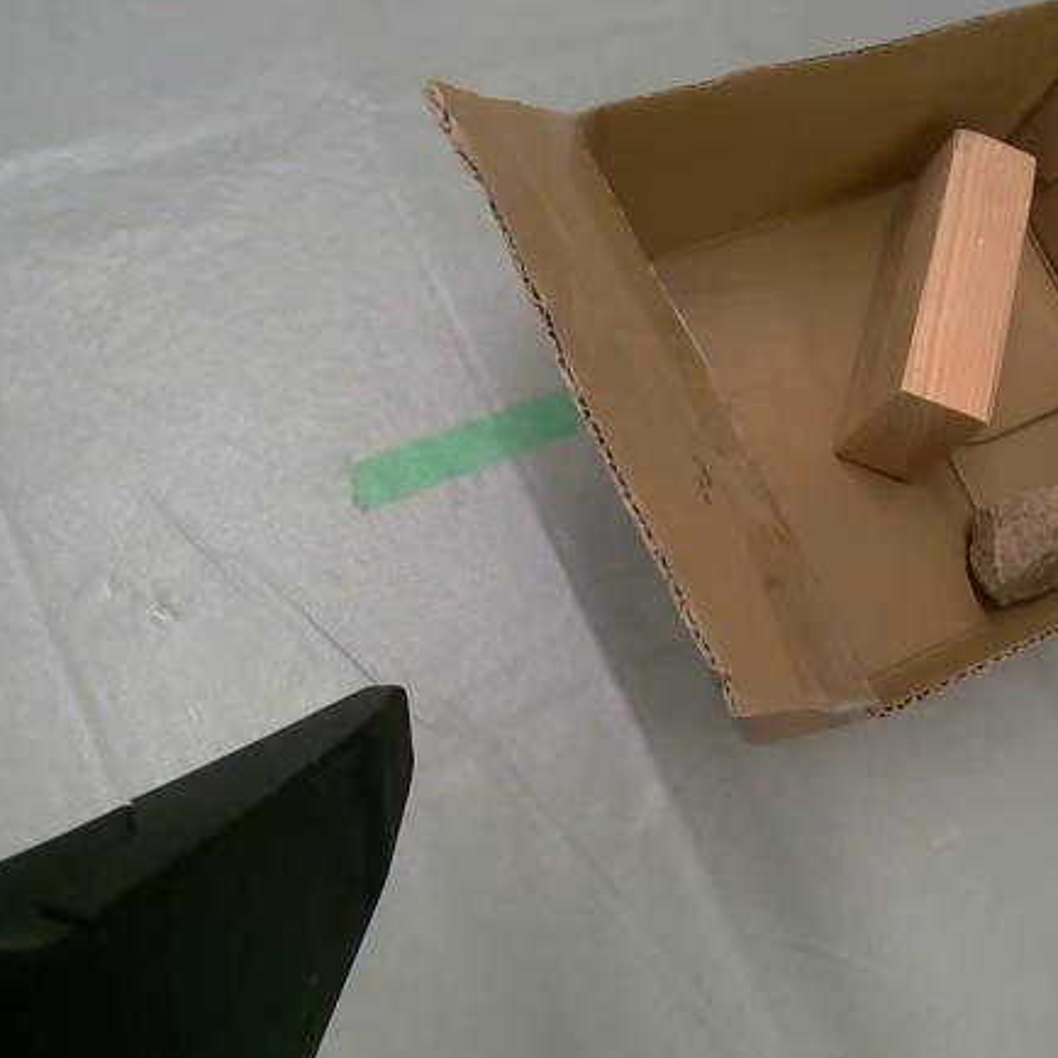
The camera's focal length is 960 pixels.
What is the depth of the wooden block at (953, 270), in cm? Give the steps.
Real size ≈ 13.8 cm
Opposite edges: (899, 478), (987, 141)
Size in the image = sqrt((987 - 899)^2 + (478 - 141)^2) = 348 px
Depth = focal length * real size / size in the image = 960 * 13.8 / 348 = 38.1 cm
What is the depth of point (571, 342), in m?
0.217
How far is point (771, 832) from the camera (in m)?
0.360
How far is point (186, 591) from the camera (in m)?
0.329
